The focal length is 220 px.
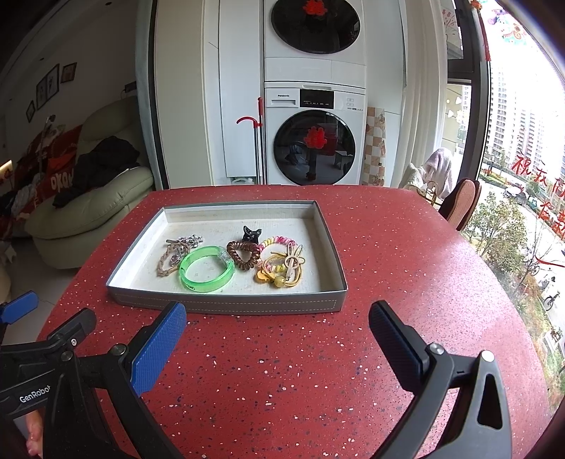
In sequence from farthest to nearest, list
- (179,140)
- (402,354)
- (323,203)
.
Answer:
(179,140) → (323,203) → (402,354)

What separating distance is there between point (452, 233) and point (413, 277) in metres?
0.209

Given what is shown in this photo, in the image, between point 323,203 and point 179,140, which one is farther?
point 179,140

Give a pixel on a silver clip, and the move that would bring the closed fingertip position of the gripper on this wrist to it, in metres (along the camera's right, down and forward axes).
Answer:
(174,259), offset (-0.150, -0.010, 0.165)

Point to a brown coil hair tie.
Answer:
[244, 256]

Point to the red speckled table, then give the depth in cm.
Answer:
(283, 371), 17.6 cm

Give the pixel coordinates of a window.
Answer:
[523, 177]

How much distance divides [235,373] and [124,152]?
4.561 feet

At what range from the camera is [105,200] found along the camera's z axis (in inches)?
29.05

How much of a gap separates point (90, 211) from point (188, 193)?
0.680 meters

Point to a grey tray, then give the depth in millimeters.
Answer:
[226, 303], 213 millimeters

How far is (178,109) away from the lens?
821 mm

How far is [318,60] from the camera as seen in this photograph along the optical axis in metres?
0.871

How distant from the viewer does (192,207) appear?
0.376 meters

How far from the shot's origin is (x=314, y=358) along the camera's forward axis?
18.5 cm

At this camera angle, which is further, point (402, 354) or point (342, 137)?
point (342, 137)

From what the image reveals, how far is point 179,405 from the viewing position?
0.458 ft

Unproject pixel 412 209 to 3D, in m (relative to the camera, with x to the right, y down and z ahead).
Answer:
(0.318, -0.074, 0.432)

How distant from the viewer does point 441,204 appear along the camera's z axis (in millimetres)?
703

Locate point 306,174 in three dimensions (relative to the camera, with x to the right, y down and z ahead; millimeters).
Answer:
(187, -414, 1297)

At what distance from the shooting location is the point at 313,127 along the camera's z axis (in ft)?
3.671

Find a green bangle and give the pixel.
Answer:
(207,269)

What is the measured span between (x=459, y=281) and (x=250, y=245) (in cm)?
33.2
